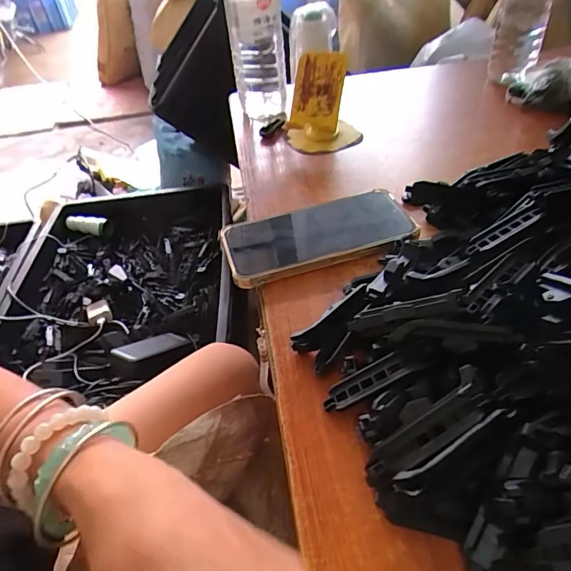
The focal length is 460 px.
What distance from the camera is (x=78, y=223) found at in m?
1.07

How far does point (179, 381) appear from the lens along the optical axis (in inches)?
18.64

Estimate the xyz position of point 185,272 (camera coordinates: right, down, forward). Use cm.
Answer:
(-20.5, -2.6, 93.7)

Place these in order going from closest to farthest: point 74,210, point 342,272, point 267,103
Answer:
point 342,272, point 267,103, point 74,210

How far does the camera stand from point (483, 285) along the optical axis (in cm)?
29.6

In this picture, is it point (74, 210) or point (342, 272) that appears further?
point (74, 210)

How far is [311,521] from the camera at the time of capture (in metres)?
0.24

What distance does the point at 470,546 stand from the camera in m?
0.22

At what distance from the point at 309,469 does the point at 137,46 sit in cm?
252.8

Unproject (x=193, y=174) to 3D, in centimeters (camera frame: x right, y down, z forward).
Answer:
(-23.7, -28.6, 118.1)

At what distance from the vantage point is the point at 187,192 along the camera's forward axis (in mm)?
1071

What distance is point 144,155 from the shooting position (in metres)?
1.41

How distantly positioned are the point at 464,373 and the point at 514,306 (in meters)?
0.06

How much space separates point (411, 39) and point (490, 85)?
4.495 feet

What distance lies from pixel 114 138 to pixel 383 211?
2.05 m

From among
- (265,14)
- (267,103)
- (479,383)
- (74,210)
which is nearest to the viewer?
(479,383)

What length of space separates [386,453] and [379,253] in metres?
0.19

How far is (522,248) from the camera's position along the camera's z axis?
314 mm

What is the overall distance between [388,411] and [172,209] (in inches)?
36.58

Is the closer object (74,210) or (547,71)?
(547,71)

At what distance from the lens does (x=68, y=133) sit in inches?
88.57

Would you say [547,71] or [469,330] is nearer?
[469,330]

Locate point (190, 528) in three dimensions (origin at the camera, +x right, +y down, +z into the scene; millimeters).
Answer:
(-35, 91, 170)
